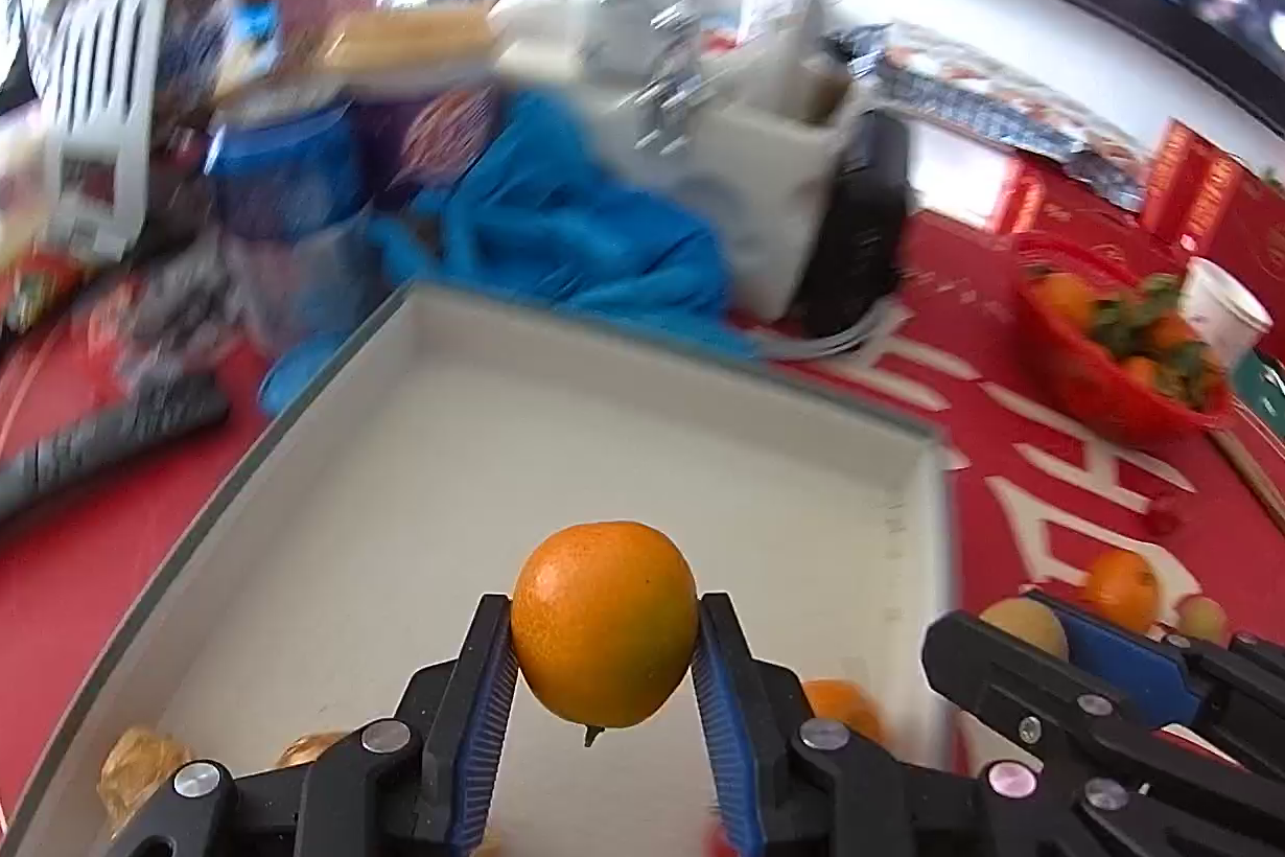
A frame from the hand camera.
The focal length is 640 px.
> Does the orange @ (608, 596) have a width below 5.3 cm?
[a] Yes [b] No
a
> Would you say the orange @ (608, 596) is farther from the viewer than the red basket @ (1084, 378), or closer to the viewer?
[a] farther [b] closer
b
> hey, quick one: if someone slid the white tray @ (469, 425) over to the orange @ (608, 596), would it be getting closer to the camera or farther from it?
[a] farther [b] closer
b
